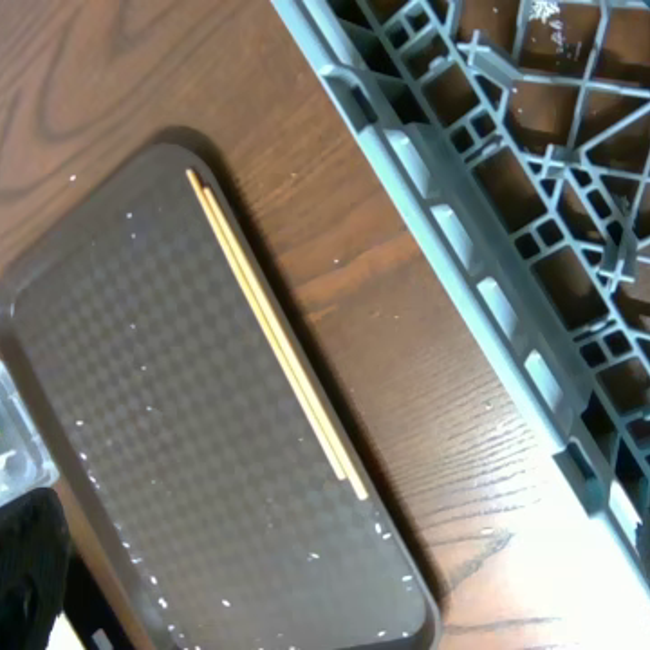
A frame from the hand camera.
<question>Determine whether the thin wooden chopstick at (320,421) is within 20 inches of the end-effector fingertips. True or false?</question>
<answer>True</answer>
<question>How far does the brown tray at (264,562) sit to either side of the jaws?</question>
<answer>2.6 inches to the left</answer>
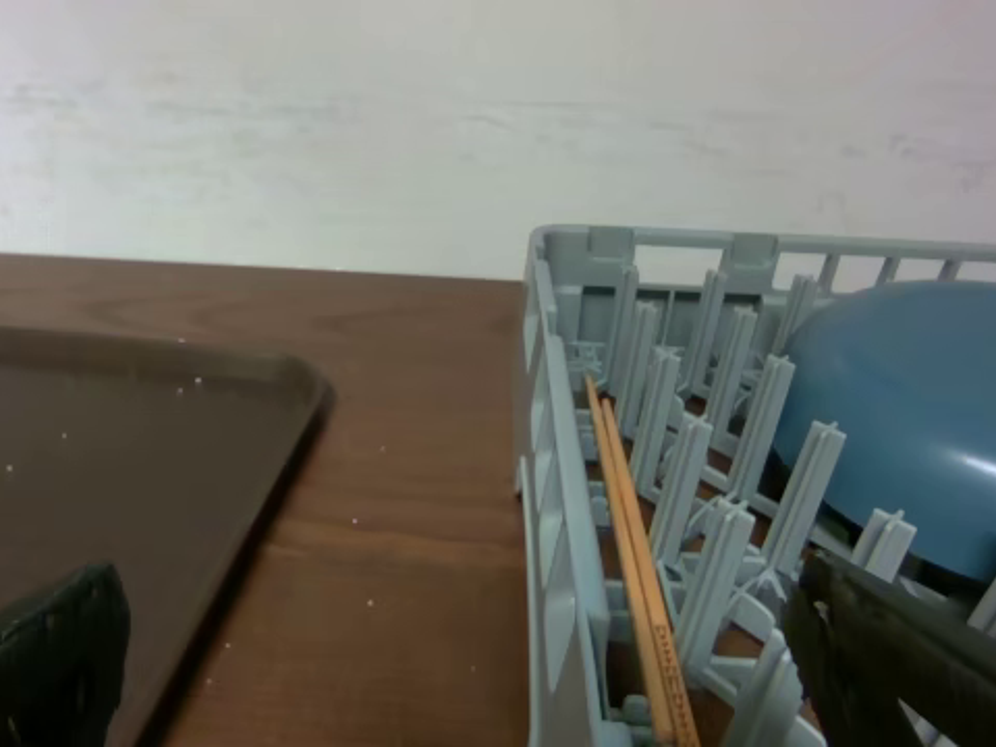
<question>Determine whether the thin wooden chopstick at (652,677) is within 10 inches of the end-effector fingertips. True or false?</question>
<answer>True</answer>
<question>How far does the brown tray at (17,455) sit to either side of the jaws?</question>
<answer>9.7 inches to the left</answer>
